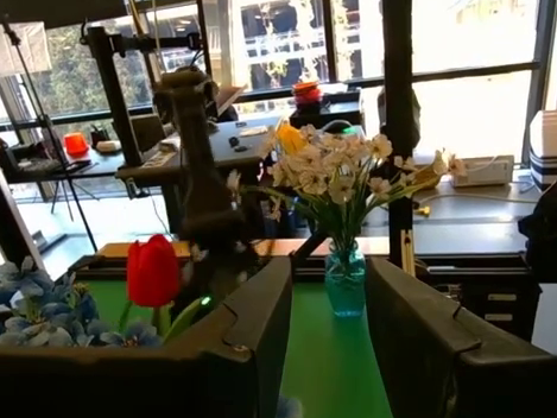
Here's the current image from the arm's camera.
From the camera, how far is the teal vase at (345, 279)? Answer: roughly 62.5 centimeters
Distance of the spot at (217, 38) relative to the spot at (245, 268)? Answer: roughly 89.0 centimeters
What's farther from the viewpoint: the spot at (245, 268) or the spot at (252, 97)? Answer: the spot at (252, 97)
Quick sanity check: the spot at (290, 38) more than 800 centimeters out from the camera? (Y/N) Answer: N
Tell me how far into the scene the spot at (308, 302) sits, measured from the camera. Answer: roughly 71.4 centimeters
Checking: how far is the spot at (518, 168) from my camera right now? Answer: roughly 329.8 centimeters
